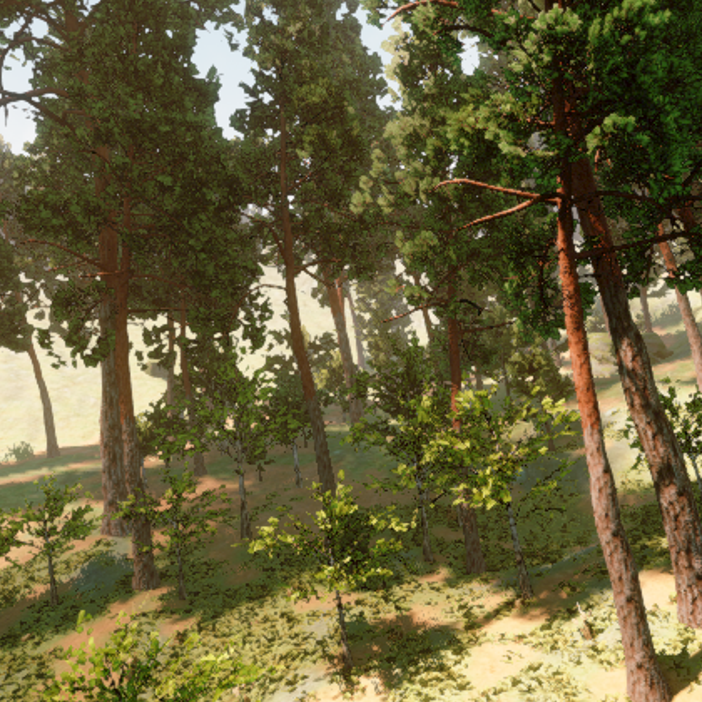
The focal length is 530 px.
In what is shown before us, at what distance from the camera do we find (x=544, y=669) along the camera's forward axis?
48.1 feet

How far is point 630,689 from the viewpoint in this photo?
494 inches

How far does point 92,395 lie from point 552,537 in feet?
205

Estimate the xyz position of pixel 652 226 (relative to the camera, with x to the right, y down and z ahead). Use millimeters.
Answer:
(9482, -3954, 15767)

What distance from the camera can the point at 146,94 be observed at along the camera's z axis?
2652cm

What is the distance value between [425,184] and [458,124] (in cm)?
436

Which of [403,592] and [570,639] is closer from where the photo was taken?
[570,639]

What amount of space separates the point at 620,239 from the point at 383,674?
33.2 metres

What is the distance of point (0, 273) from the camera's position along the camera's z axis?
4130 cm

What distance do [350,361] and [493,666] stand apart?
30.4 meters

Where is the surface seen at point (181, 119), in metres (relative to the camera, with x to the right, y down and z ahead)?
(-7.84, -10.94, 24.61)

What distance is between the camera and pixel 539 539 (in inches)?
1117

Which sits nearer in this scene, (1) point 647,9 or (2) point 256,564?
(1) point 647,9

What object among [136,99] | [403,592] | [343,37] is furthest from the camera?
[343,37]

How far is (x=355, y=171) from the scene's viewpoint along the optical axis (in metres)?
29.7

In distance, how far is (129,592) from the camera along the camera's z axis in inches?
1015

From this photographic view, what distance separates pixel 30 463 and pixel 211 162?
40.3 metres

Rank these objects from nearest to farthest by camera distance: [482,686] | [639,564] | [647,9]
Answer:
[647,9] → [482,686] → [639,564]

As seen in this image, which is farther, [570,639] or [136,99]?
[136,99]

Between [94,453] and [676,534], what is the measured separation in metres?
52.3

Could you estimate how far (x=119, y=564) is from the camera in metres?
28.6

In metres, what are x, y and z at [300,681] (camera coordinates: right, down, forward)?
(-1.41, 9.68, 17.22)

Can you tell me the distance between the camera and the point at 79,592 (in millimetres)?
26227
